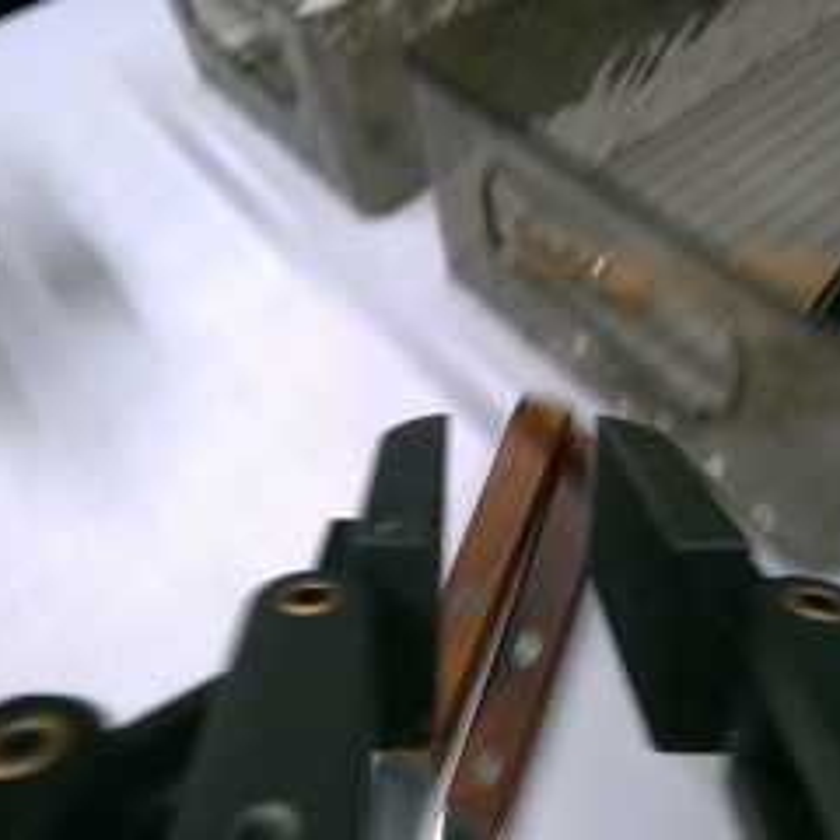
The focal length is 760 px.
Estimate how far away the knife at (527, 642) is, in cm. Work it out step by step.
True span: about 1.4 cm
Opposite edges: (501, 634), (561, 654)
Apparent span = sqrt((561 - 501)^2 + (654 - 634)^2) = 63 px
Depth = focal length * true span / apparent span = 760 * 1.4 / 63 = 16.9 cm
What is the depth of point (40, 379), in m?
0.255
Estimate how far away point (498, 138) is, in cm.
17.5
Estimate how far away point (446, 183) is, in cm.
21.3
